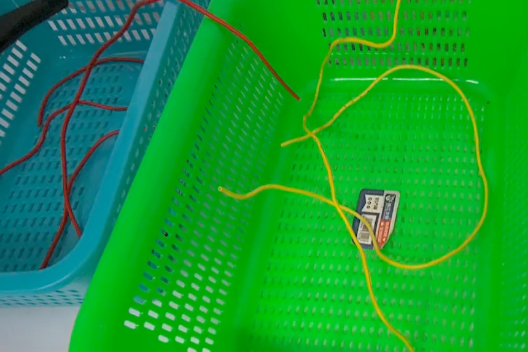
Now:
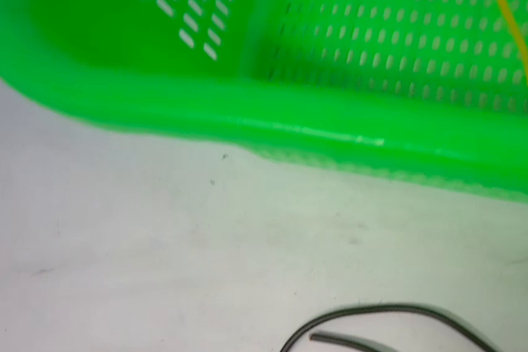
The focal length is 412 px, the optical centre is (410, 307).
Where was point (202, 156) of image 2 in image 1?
out of view
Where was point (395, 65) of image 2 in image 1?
[328, 346]
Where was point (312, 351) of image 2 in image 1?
out of view
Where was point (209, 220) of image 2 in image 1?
out of view
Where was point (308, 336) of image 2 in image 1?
out of view
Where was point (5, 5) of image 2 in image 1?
out of view
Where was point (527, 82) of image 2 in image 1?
out of view
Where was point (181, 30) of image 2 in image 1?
out of view
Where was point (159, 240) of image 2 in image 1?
out of view
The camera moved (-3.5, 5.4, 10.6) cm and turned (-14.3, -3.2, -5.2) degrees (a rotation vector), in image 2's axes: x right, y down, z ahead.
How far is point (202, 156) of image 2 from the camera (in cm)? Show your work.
Same point in image 1: out of view, so can't triangulate
Estimated depth ≈ 20.7 cm
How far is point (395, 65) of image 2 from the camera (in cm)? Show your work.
Same point in image 1: (328, 346)
Lens distortion: small, but non-square pixels can throw off triangulation
Estimated depth ≈ 19.7 cm
